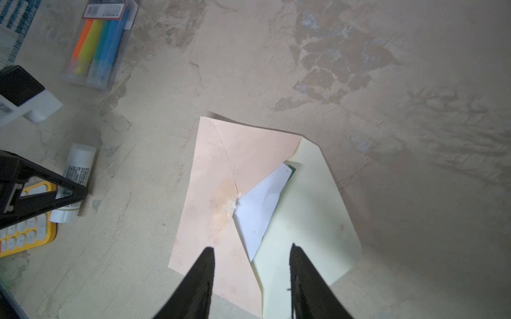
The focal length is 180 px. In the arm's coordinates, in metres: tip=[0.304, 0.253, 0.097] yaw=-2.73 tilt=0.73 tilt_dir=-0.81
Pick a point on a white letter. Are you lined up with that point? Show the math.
White letter: at (259, 204)
Where the gripper would land if lowered vertically: (276, 232)
Error right in the image ≈ -0.015 m
Error up in the image ≈ 0.024 m
Image right, in the arm's axes = (cos(yaw), sin(yaw)) = (cos(-2.73), sin(-2.73)) = (-0.916, -0.400)
Image up, in the arm's axes = (-sin(yaw), cos(yaw)) = (0.400, -0.916)
Move = error right · image right + error up · image up = -0.015 · (-0.916, -0.400) + 0.024 · (0.400, -0.916) = (0.023, -0.016) m
Goal = tip + move = (0.304, 0.253) + (0.023, -0.016) = (0.327, 0.237) m
Length of the move = √(0.023² + (-0.016)²) = 0.028 m
Lined up (within 0.02 m)? 0.028 ≥ 0.02, so no
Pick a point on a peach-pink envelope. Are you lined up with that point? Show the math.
Peach-pink envelope: at (221, 165)
Where the gripper would land if lowered vertically: (276, 232)
Error right in the image ≈ -0.058 m
Error up in the image ≈ 0.062 m
Image right, in the arm's axes = (cos(yaw), sin(yaw)) = (cos(-2.73), sin(-2.73)) = (-0.916, -0.400)
Image up, in the arm's axes = (-sin(yaw), cos(yaw)) = (0.400, -0.916)
Move = error right · image right + error up · image up = -0.058 · (-0.916, -0.400) + 0.062 · (0.400, -0.916) = (0.078, -0.034) m
Goal = tip + move = (0.304, 0.253) + (0.078, -0.034) = (0.382, 0.219) m
Length of the move = √(0.078² + (-0.034)²) = 0.085 m
Lined up (within 0.02 m)? 0.085 ≥ 0.02, so no
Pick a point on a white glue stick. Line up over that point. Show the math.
White glue stick: at (74, 177)
Where the gripper would land if lowered vertically: (276, 232)
Error right in the image ≈ -0.269 m
Error up in the image ≈ 0.056 m
Image right, in the arm's axes = (cos(yaw), sin(yaw)) = (cos(-2.73), sin(-2.73)) = (-0.916, -0.400)
Image up, in the arm's axes = (-sin(yaw), cos(yaw)) = (0.400, -0.916)
Move = error right · image right + error up · image up = -0.269 · (-0.916, -0.400) + 0.056 · (0.400, -0.916) = (0.269, 0.056) m
Goal = tip + move = (0.304, 0.253) + (0.269, 0.056) = (0.573, 0.309) m
Length of the move = √(0.269² + 0.056²) = 0.275 m
Lined up before the move (within 0.02 m)? 0.275 ≥ 0.02, so no
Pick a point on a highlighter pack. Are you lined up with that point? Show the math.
Highlighter pack: at (96, 44)
Where the gripper would land if lowered vertically: (276, 232)
Error right in the image ≈ -0.264 m
Error up in the image ≈ 0.246 m
Image right, in the arm's axes = (cos(yaw), sin(yaw)) = (cos(-2.73), sin(-2.73)) = (-0.916, -0.400)
Image up, in the arm's axes = (-sin(yaw), cos(yaw)) = (0.400, -0.916)
Move = error right · image right + error up · image up = -0.264 · (-0.916, -0.400) + 0.246 · (0.400, -0.916) = (0.340, -0.120) m
Goal = tip + move = (0.304, 0.253) + (0.340, -0.120) = (0.644, 0.133) m
Length of the move = √(0.340² + (-0.120)²) = 0.361 m
Lined up (within 0.02 m)? 0.361 ≥ 0.02, so no
